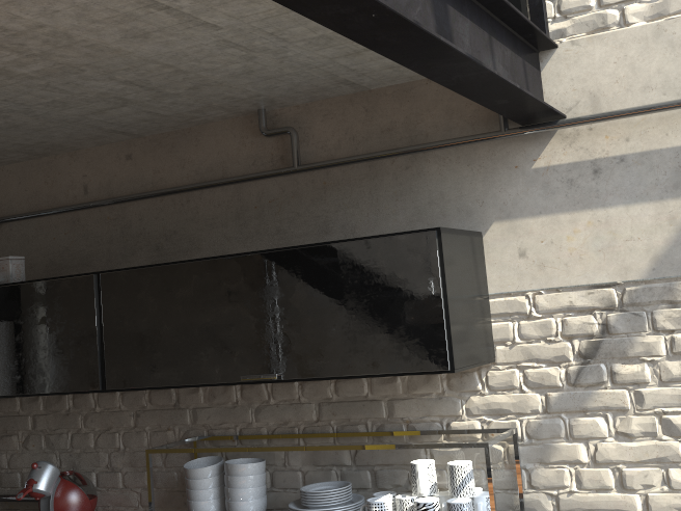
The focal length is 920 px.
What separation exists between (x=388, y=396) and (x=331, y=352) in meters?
0.43

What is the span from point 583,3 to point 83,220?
2.15 meters

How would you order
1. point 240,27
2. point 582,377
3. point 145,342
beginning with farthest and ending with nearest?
point 145,342 > point 582,377 > point 240,27

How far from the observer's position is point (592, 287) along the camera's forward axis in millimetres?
2840

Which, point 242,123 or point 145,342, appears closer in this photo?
point 145,342

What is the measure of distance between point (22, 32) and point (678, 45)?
1870 mm

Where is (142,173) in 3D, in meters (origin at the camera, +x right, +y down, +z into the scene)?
(-0.79, -0.33, 3.66)

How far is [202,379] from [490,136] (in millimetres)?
1225

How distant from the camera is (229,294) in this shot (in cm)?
300

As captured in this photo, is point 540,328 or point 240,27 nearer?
point 240,27

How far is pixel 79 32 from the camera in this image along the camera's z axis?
2.34 metres

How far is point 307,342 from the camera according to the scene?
2.86 m

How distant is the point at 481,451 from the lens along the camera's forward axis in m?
2.97

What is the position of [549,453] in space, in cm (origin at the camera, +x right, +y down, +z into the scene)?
(65, 62, 289)

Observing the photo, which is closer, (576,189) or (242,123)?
(576,189)

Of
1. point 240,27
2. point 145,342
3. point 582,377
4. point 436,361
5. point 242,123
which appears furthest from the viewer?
point 242,123

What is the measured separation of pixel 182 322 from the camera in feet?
10.1

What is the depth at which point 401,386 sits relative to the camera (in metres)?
3.13

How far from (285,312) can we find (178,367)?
46 cm

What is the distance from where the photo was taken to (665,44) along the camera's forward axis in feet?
8.99

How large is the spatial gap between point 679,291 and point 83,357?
201 centimetres

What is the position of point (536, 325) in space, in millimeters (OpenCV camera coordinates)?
(620, 221, 2915)

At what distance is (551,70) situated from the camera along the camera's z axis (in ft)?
9.52
